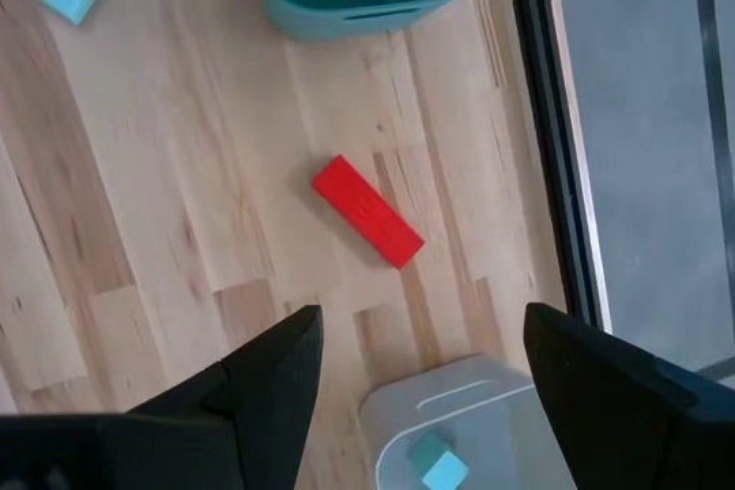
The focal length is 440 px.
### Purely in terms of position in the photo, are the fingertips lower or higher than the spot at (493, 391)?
Higher.

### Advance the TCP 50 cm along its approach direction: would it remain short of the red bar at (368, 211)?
No.

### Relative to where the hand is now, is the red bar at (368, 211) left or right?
Left.

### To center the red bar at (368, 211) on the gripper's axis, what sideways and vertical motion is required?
2.5 cm to the left; 3.3 cm down.

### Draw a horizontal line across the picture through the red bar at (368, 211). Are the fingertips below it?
Yes.

